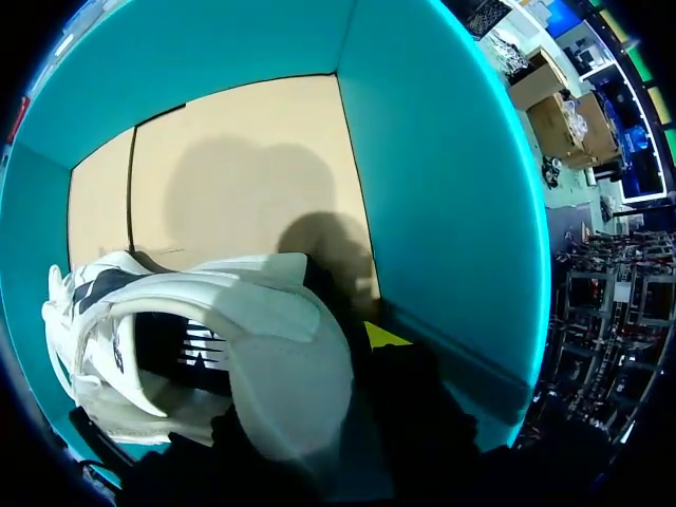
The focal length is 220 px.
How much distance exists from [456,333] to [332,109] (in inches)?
7.26

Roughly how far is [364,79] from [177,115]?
17.0 centimetres

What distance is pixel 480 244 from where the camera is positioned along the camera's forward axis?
0.061m

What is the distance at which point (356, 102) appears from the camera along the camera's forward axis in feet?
0.453

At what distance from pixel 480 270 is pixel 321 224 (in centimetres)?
12.1

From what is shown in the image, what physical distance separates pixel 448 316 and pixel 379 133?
102 mm

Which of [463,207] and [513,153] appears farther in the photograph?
[463,207]

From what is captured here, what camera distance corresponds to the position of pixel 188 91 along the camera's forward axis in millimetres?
126

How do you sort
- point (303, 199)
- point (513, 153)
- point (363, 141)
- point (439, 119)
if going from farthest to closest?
point (303, 199) → point (363, 141) → point (439, 119) → point (513, 153)

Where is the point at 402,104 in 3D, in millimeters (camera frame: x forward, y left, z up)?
(85, -27, 63)

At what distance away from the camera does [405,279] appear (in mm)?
123

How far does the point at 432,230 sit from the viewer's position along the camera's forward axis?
8.8cm

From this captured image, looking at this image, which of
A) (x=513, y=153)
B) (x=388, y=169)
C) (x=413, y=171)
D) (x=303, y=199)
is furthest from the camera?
(x=303, y=199)

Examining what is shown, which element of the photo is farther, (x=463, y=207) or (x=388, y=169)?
(x=388, y=169)

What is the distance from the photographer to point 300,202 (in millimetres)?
163

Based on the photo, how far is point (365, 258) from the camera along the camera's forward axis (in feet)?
0.561

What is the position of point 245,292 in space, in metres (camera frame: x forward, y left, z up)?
(0.078, 0.037, -0.019)

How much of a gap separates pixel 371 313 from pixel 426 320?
0.235ft

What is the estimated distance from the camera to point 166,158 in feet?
0.458

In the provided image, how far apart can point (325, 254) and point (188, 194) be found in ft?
0.399

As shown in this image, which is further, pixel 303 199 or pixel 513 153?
pixel 303 199

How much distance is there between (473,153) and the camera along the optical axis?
0.055m

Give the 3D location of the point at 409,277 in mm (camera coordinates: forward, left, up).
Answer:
(117, -36, -19)
